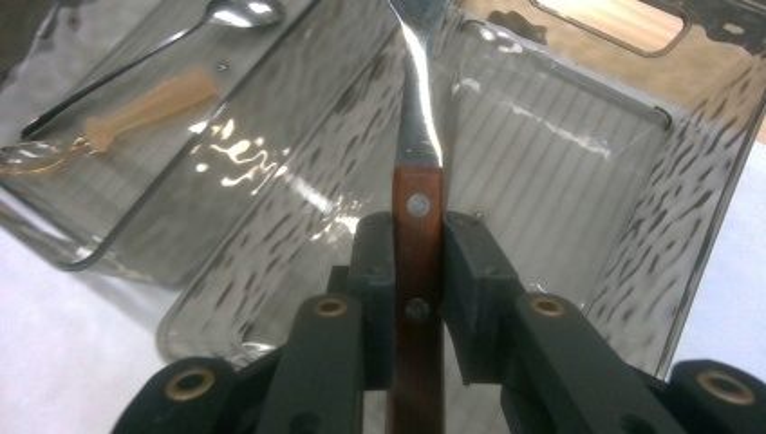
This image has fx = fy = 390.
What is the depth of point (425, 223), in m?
0.087
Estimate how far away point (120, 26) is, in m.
0.259
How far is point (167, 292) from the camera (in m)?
0.215
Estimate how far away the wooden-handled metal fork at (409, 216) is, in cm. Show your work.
Real size: about 1.1 cm
Opposite edges: (392, 216), (441, 217)
Apparent size = sqrt((441 - 392)^2 + (217 - 216)^2) = 49 px
Depth = focal length * real size / apparent size = 390 * 1.1 / 49 = 8.8 cm
